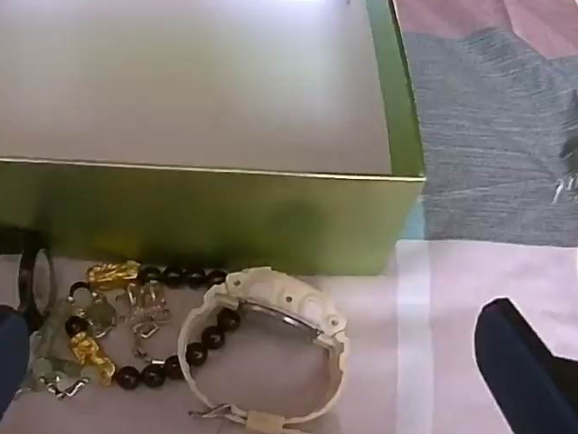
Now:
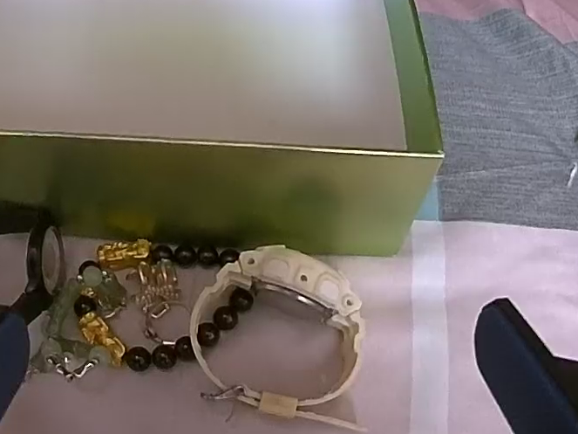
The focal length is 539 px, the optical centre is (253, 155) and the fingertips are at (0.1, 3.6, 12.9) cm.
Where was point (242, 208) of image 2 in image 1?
[228, 230]
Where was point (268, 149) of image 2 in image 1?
[252, 175]
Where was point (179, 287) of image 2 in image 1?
[167, 307]
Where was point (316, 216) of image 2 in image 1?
[300, 237]
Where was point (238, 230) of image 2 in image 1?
[224, 251]
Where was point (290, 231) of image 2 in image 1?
[276, 253]
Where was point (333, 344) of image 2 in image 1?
[319, 363]
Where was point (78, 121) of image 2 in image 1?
[66, 146]
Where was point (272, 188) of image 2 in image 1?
[257, 210]
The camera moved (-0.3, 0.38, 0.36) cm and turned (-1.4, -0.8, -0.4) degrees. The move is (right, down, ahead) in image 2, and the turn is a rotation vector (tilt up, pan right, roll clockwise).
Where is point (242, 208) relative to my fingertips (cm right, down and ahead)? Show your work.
Same point in image 1: (228, 230)
Lens distortion: small
With the camera's turn undone = (228, 230) rotated by (1.4, 0.8, 0.4) degrees = (235, 216)
Shift in y = 216 - 208 = 8 px, too small to triangulate
Estimated depth: about 19.9 cm
Right of the camera = (x - centre x) * depth / focal length = (242 - 253) * 19.9 / 539 = -0.4 cm
Down from the camera = (y - centre y) * depth / focal length = (208 - 155) * 19.9 / 539 = 2.0 cm
From the fingertips = (right, down, depth) - fingertips = (-0.4, 2.0, 19.9) - (0.1, 3.6, 12.9) = (-0.5, -1.6, 7.0) cm
Is that point where the fingertips would close? no
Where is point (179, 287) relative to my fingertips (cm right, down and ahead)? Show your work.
Same point in image 1: (167, 307)
Lens distortion: small
With the camera's turn undone = (167, 307) rotated by (1.4, 0.8, 0.4) degrees = (174, 292)
Shift in x = 174 - 179 = -5 px, too small to triangulate
Estimated depth: about 21.3 cm
Right of the camera: about -3.0 cm
Down from the camera: about 5.4 cm
From the fingertips = (right, down, depth) - fingertips = (-3.0, 5.4, 21.3) - (0.1, 3.6, 12.9) = (-3.1, 1.8, 8.4) cm
Is that point where the fingertips would close? no
